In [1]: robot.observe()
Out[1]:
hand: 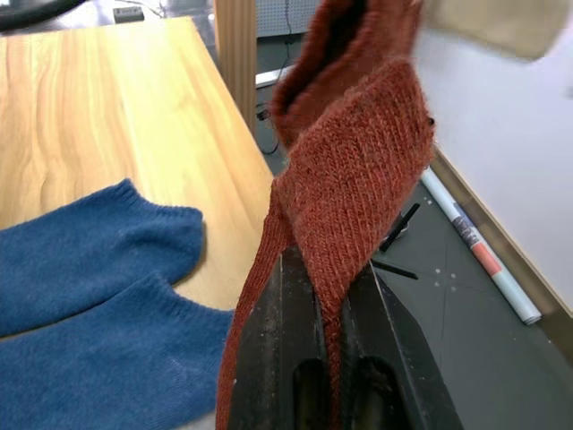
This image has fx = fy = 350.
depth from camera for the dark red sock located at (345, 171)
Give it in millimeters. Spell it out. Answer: seventy-one millimetres
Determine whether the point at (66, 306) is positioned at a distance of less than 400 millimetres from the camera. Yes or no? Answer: yes
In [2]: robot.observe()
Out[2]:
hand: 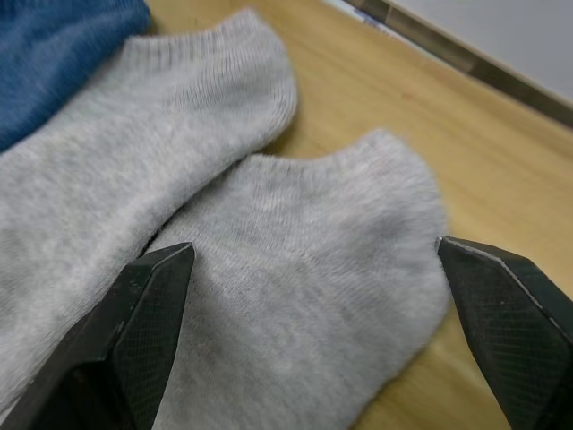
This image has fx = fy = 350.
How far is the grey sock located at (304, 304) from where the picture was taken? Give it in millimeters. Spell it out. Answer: one hundred two millimetres
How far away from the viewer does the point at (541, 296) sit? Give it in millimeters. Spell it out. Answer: sixty-five millimetres
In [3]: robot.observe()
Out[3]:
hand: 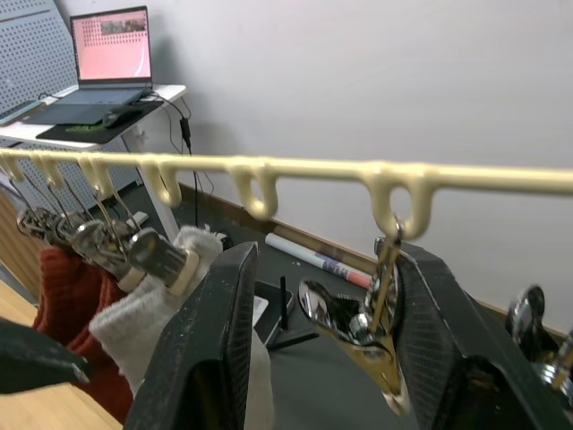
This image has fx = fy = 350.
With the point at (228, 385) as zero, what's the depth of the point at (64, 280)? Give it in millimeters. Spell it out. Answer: ninety millimetres
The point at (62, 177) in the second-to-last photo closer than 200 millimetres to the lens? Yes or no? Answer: yes
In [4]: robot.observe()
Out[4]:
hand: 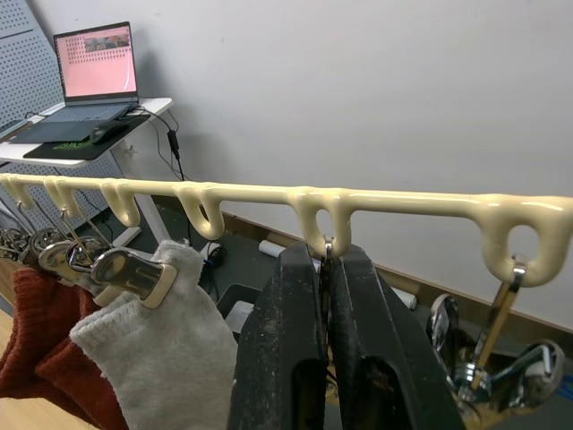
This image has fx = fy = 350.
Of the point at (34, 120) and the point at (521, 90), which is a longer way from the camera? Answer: the point at (34, 120)
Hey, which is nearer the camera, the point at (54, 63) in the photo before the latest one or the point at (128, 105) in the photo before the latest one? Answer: the point at (128, 105) in the photo before the latest one
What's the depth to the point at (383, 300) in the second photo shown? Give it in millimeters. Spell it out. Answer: ninety-nine millimetres
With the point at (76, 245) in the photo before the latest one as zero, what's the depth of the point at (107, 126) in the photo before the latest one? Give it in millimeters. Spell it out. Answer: seven hundred sixty-eight millimetres
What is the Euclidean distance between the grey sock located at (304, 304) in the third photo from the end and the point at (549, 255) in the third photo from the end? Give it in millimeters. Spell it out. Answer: eighty-nine millimetres
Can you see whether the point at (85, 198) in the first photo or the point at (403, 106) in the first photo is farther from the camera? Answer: the point at (85, 198) in the first photo
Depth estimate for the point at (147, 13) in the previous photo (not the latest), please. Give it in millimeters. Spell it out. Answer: one thousand sixty-two millimetres
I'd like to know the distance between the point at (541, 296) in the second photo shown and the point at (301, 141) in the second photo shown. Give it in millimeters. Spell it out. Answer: ninety-one millimetres
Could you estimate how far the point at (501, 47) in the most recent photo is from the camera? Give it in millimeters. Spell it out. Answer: six hundred thirty-one millimetres
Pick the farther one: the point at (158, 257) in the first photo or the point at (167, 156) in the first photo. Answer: the point at (167, 156) in the first photo
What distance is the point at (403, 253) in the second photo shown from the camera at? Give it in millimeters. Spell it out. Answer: one hundred millimetres
